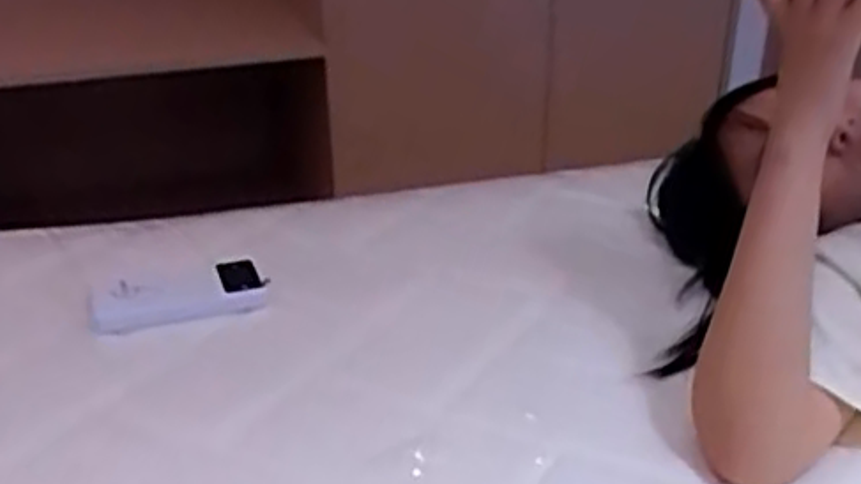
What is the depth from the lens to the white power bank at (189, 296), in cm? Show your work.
Opposite edges: (89, 313), (269, 281)
Physical size parallel to the image plane ≈ 16.0 cm
Size in the image = √((269 - 89)² + (313 - 281)²) = 183 px
Focal length ≈ 1010 px
Depth = focal length × physical size / size in the image = 1010 × 16.0 / 183 = 88.3 cm
